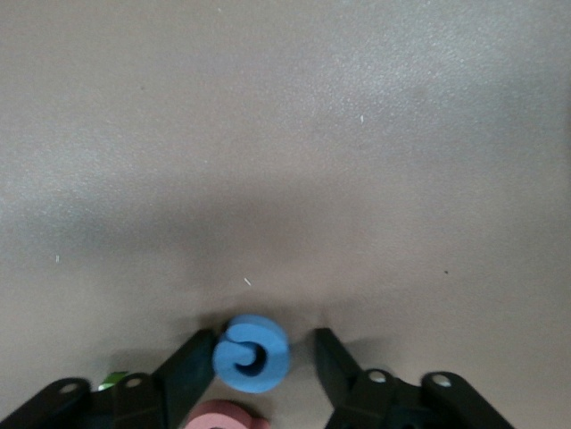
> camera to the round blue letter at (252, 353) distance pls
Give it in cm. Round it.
14 cm from the camera.
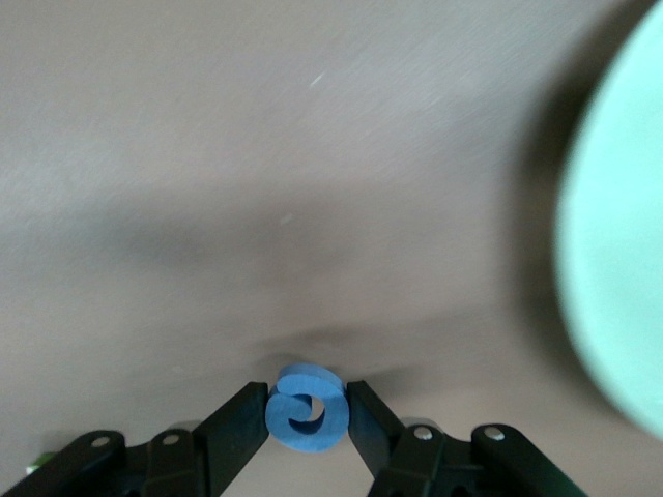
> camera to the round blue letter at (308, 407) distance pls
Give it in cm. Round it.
14 cm from the camera.
